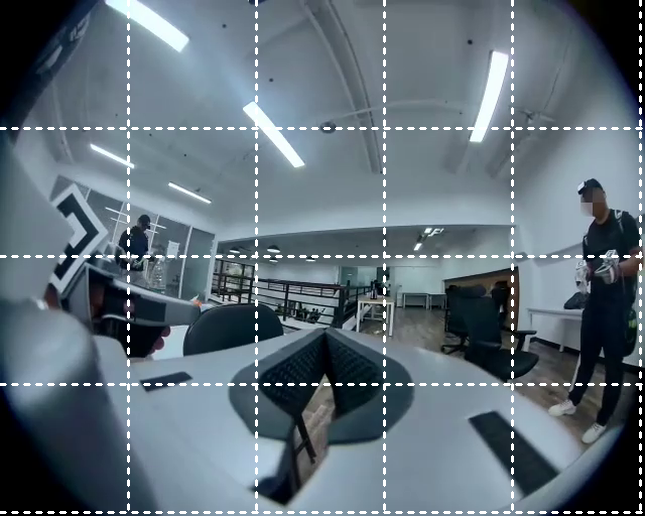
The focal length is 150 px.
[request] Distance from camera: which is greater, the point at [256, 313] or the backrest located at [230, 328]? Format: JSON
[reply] {"answer": "point at [256, 313]"}
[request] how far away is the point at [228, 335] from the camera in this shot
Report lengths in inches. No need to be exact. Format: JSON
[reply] {"answer_in": 17}
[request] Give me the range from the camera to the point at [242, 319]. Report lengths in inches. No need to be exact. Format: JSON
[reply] {"answer_in": 20}
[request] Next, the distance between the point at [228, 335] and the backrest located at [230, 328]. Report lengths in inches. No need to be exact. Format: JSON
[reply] {"answer_in": 1}
